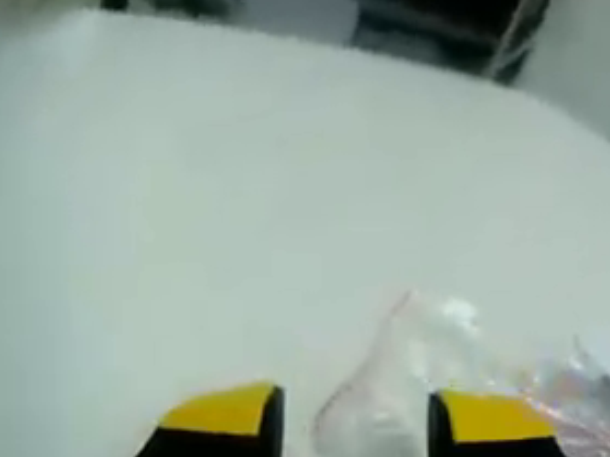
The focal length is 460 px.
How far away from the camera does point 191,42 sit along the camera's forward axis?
40.4 cm

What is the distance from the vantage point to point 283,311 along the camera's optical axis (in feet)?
0.539

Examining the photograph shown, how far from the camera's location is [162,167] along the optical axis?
217 mm

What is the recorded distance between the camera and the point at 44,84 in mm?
248

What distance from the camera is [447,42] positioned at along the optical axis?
6.777 feet

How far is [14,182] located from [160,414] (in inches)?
4.79

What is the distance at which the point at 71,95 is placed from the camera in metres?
0.248

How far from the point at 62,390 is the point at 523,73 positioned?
263.6 centimetres

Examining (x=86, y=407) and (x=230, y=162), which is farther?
(x=230, y=162)

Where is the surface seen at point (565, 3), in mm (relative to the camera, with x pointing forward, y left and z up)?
(1953, -1367, 1170)

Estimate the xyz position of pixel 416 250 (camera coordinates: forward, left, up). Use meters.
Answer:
(0.224, -0.055, -0.011)

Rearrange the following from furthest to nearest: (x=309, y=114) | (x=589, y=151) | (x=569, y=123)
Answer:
(x=569, y=123), (x=589, y=151), (x=309, y=114)

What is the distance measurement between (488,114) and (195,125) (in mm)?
413

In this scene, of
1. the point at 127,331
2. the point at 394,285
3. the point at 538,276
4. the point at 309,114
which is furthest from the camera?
the point at 309,114

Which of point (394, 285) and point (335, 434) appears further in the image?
point (394, 285)

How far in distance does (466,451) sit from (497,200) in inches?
10.36

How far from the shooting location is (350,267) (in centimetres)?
19.7

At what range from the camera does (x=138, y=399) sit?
11.8 centimetres

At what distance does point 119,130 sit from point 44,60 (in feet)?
0.384

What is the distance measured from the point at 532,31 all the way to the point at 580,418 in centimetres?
255.4

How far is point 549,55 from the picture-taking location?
2.099 m

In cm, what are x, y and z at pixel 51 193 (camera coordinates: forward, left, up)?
(17.4, 10.7, 1.2)

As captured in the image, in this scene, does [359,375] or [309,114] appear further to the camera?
[309,114]
